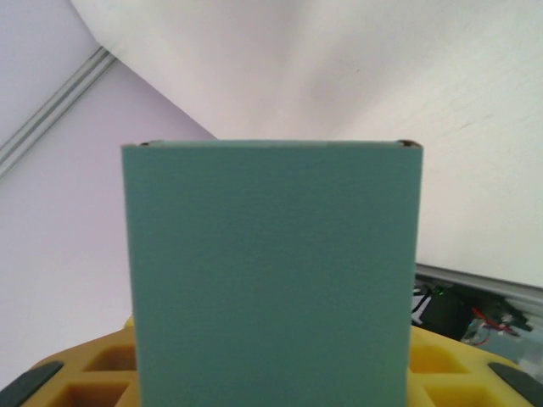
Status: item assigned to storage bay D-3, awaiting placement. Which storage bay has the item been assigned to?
Bay D-3

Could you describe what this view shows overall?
A plain teal, box-like object fills the middle of the view, with yellow gripper fingers on either side of it. Behind it are pale white and lilac surfaces with a metallic strip at the upper left. Some dark electronics and wires are visible at the lower right.

Find the real distance, not the image one, between the paper box seen at x=272, y=271 and the spot at x=14, y=321. Tell me briefly.
Approximately 82.1 cm.

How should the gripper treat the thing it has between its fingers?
Grip gently, so it isn't crushed.

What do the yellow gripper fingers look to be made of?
They look like they are made of plastic or a rubbery material.

If you measured from the camera, would the spot at x=14, y=321 or the paper box seen at x=272, y=271 be closer? Answer in a sentence.
It looks like the paper box seen at x=272, y=271 is nearer.

Roughly how far is the spot at x=8, y=153 from the spot at x=114, y=92 in the actual scene? Tell me briefly.
Roughly 23.4 cm in a straight line.

